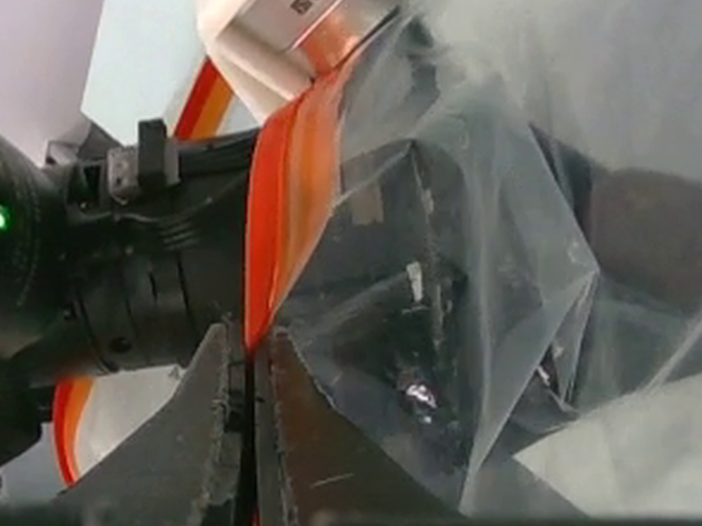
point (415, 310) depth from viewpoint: 6.8 inches
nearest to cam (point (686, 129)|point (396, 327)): Point (396, 327)
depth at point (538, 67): 13.0 inches
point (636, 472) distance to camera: 11.4 inches
